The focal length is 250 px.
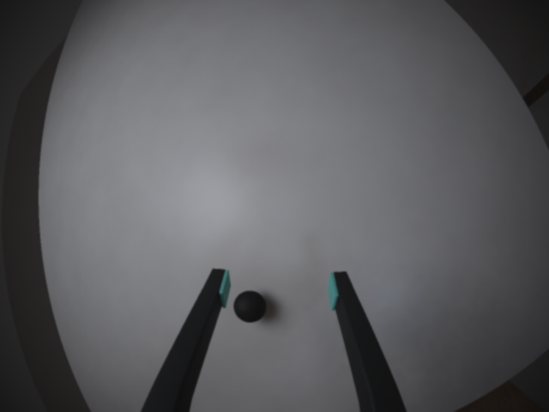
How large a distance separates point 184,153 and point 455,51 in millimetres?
389

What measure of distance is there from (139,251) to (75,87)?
0.473 m

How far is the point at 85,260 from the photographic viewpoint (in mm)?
321

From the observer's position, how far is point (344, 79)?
25.6 cm

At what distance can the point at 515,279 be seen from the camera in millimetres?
177

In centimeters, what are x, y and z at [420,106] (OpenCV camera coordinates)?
(16.5, -11.3, 23.1)

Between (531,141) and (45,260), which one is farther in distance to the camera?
(45,260)

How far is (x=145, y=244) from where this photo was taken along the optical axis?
0.291m

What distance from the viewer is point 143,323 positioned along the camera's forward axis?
278 millimetres

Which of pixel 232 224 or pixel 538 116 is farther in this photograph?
pixel 538 116

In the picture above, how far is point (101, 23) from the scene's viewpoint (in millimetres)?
448

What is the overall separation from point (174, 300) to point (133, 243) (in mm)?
98

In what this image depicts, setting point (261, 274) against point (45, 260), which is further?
point (45, 260)

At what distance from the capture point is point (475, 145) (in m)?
0.209

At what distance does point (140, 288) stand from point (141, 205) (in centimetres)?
11.2

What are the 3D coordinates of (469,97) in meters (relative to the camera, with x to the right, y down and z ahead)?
(0.237, -0.132, 0.215)

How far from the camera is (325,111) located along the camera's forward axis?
10.09 inches
